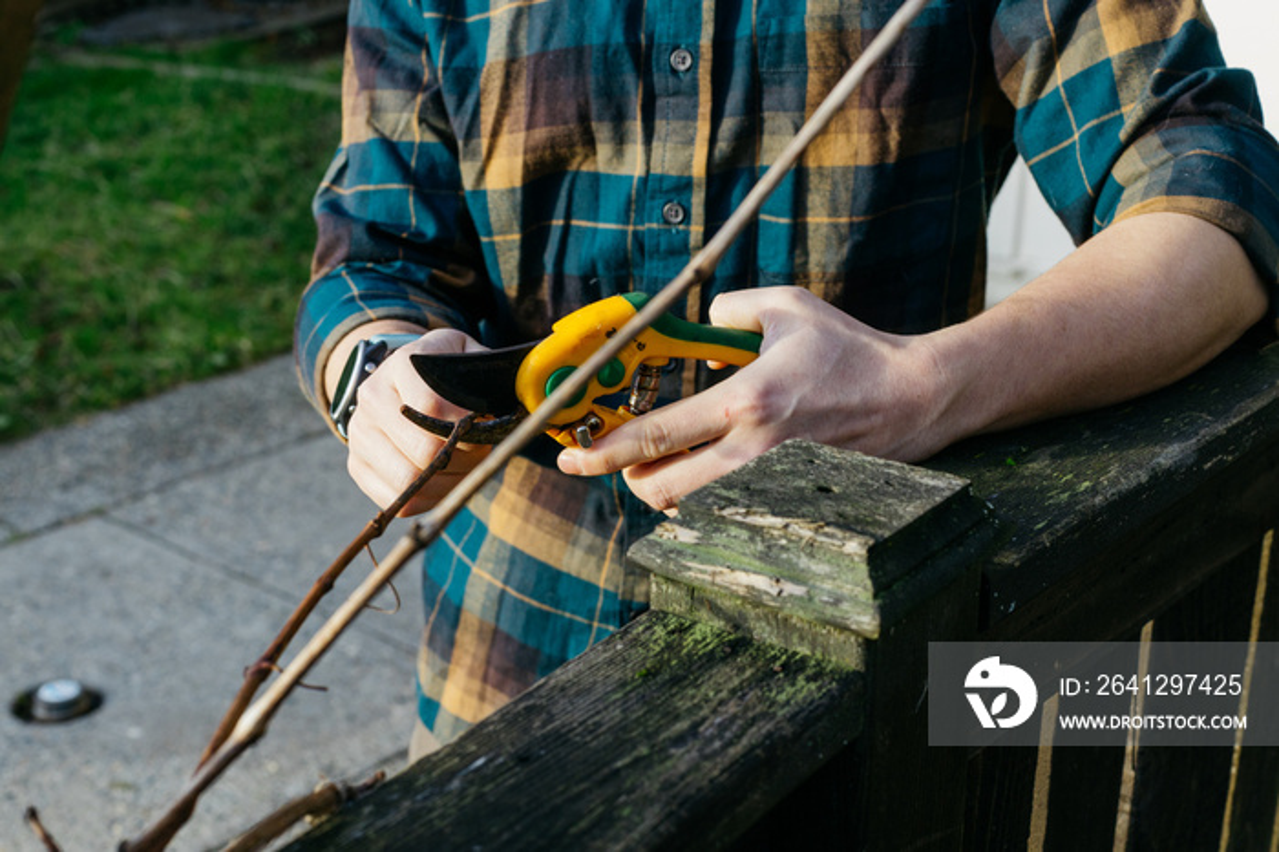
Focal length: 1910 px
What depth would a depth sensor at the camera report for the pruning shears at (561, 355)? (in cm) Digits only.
100.6
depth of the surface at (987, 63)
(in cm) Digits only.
121.9
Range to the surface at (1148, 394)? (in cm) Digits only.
108.8
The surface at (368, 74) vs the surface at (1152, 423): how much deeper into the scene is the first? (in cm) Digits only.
23.3
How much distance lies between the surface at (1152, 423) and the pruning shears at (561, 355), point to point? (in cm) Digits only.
32.7
